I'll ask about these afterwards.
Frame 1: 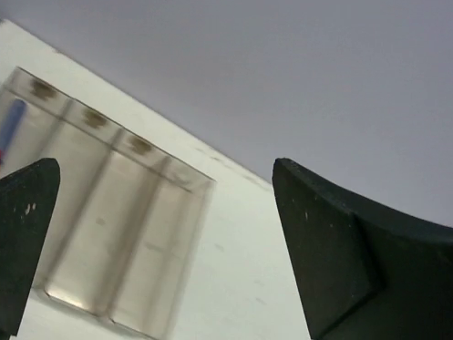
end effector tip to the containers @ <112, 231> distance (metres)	0.375
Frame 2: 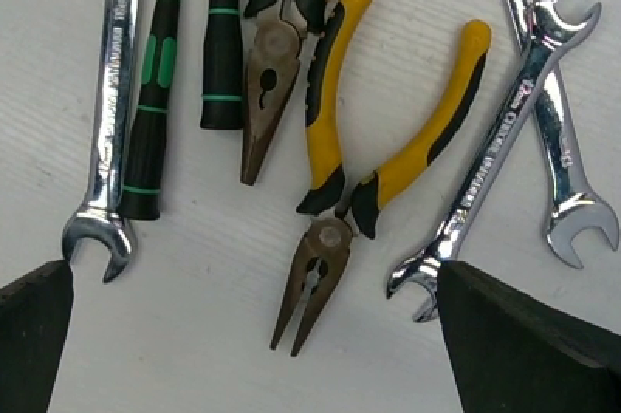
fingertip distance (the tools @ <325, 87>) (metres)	0.118
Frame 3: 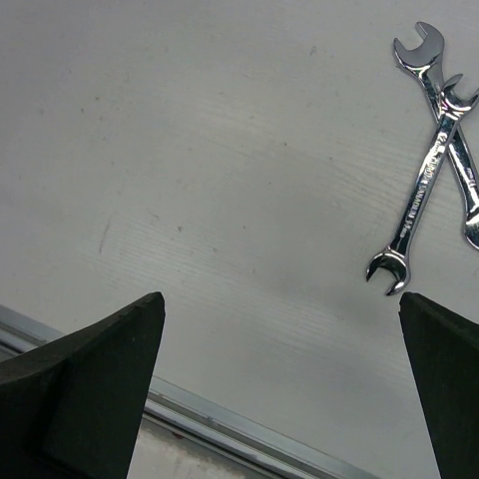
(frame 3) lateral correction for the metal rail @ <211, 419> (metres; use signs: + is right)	-0.054
